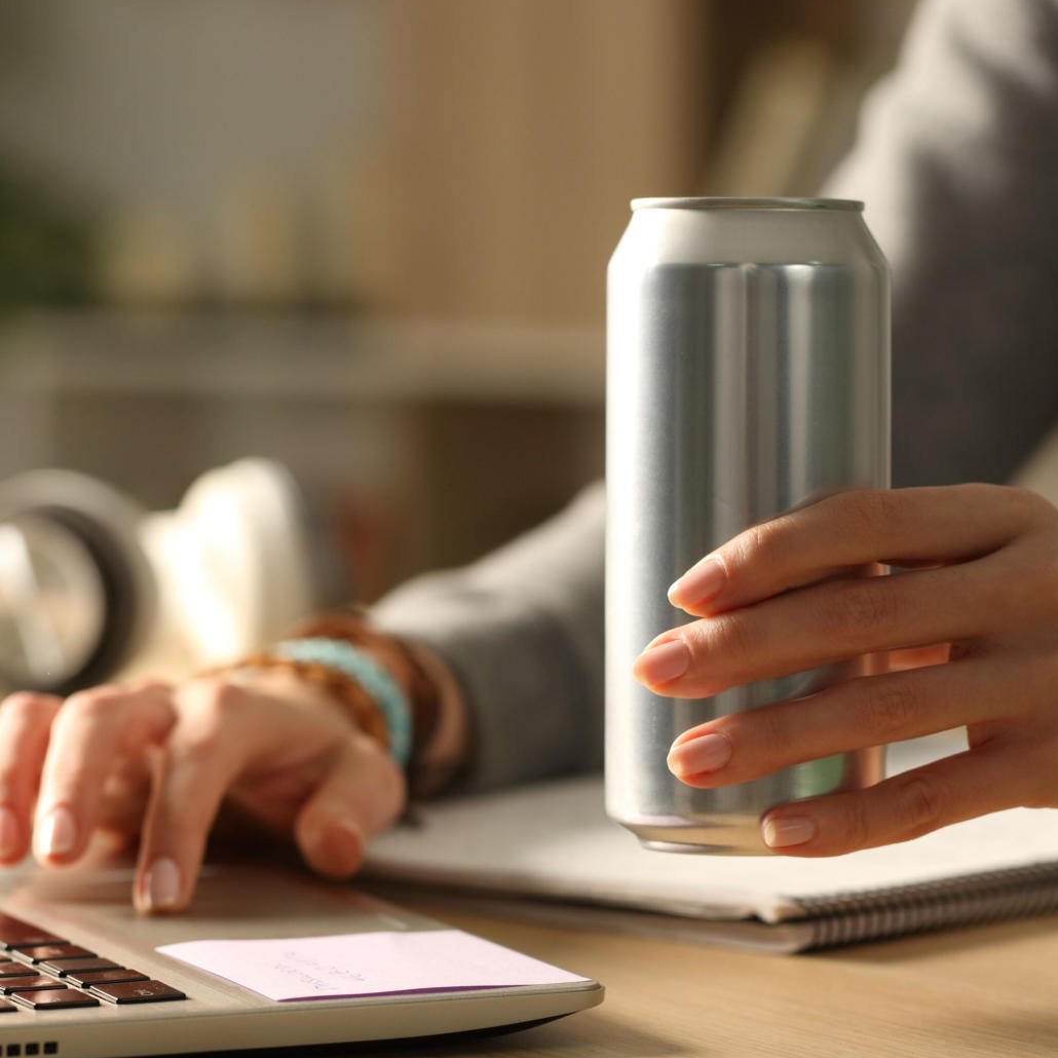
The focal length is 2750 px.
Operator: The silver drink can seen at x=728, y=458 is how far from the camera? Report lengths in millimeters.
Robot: Approx. 584 millimeters
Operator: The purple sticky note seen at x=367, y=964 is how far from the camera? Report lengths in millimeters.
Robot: Approx. 629 millimeters
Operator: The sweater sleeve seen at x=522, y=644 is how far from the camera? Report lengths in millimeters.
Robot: Approx. 951 millimeters
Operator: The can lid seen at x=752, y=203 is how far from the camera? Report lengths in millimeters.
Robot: Approx. 577 millimeters
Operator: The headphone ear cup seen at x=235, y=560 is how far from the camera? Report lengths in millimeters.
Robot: Approx. 1080 millimeters
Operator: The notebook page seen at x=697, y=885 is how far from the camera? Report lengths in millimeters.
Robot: Approx. 715 millimeters
